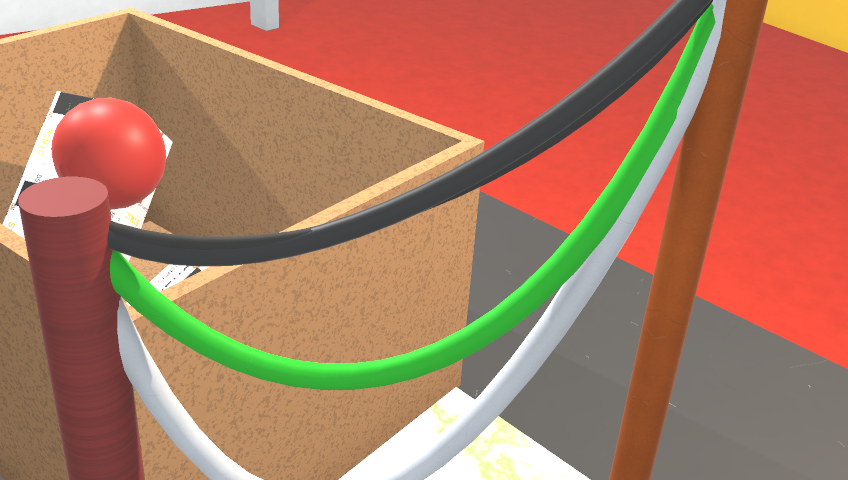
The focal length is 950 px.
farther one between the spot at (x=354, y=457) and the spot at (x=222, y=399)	The spot at (x=354, y=457).
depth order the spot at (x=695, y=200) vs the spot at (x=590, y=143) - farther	The spot at (x=590, y=143).
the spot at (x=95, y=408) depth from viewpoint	339 millimetres.
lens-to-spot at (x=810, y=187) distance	2948 millimetres.
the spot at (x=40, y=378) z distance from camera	556 millimetres.
